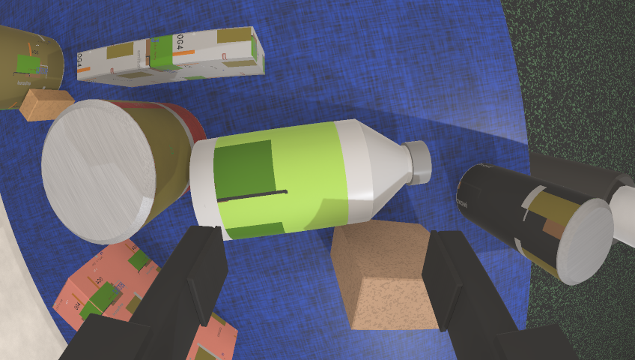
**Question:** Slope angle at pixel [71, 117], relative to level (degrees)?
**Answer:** about 0°

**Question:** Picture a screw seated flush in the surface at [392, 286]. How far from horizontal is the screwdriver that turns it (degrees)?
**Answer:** about 90°

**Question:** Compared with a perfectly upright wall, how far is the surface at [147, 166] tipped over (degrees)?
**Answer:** about 45°

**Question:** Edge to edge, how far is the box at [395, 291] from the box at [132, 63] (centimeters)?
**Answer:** about 12.3cm

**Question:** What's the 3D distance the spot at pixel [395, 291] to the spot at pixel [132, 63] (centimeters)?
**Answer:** about 18.8cm

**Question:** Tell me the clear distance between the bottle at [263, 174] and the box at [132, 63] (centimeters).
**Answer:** about 4.1cm

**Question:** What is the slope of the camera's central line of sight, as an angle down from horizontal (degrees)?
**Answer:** about 78°

